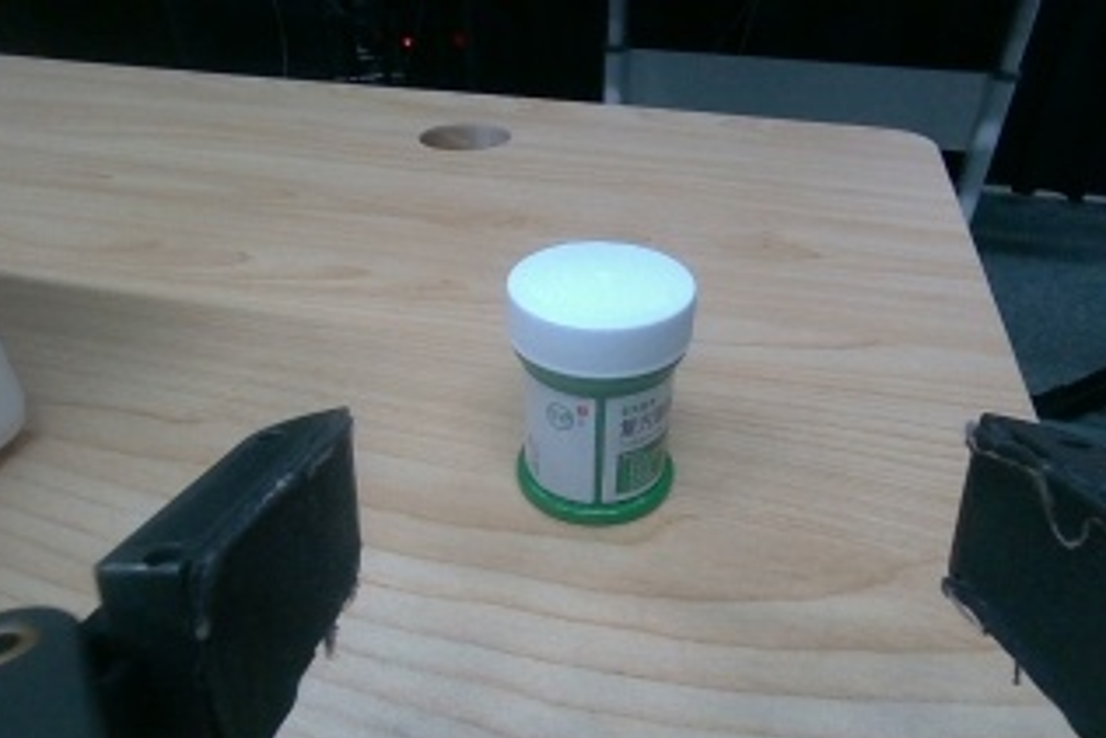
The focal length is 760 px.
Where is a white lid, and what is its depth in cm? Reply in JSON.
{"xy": [600, 292], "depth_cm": 15.8}
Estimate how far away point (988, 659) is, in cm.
15.1
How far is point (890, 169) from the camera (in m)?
0.382
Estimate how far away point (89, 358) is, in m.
0.233
